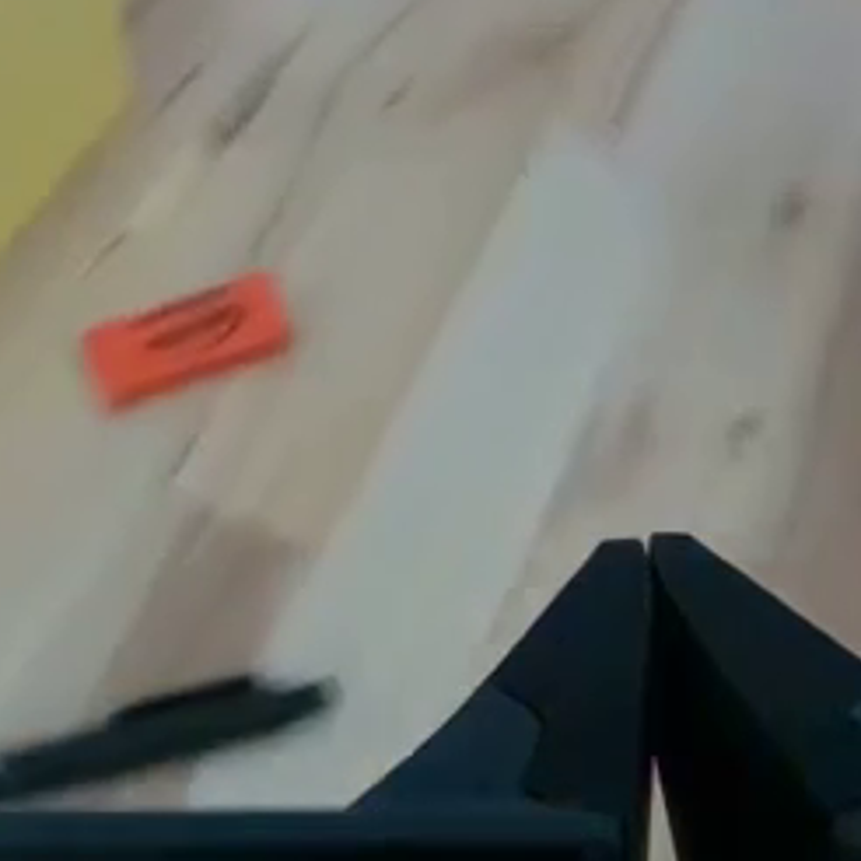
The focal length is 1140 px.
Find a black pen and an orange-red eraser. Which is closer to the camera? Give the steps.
Black pen: at (225, 712), depth ≈ 22.5 cm
Orange-red eraser: at (155, 348), depth ≈ 27.1 cm
Comparison: 22.5 < 27.1
Closer to the camera: black pen
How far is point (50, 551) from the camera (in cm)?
24.5
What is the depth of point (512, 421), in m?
0.28
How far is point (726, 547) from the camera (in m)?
0.27
